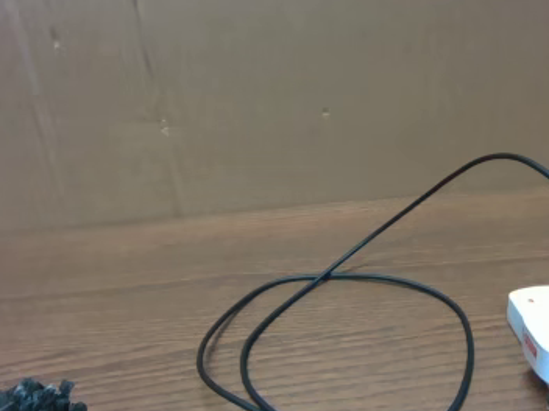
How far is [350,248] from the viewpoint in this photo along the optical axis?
1.718 feet

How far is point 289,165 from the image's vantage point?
2.050 ft

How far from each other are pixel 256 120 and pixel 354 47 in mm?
140

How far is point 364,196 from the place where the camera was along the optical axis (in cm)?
63.3

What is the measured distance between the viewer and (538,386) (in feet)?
1.040

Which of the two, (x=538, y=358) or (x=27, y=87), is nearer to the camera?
(x=538, y=358)

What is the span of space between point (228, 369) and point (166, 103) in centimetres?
34.5

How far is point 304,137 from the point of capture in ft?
1.999

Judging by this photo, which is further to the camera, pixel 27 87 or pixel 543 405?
pixel 27 87

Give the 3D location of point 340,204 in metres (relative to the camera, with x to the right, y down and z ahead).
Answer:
(0.084, -0.001, 0.628)

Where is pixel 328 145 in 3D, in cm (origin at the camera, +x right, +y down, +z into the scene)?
(6.6, -7.2, 61.1)

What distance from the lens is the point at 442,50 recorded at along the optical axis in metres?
0.557

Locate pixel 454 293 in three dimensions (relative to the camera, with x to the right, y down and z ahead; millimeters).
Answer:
(156, 76, 425)

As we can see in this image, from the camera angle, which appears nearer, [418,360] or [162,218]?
[418,360]

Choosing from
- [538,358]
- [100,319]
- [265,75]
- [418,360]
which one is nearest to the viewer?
[538,358]

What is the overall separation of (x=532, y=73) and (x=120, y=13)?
0.464m

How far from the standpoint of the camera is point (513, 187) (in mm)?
605

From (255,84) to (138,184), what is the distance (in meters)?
0.194

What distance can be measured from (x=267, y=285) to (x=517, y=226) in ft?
0.892

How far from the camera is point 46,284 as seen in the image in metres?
0.542

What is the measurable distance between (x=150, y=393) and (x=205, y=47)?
1.235ft

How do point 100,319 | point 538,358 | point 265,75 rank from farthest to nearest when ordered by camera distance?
point 265,75 → point 100,319 → point 538,358

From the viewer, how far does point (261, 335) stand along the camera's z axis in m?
0.411
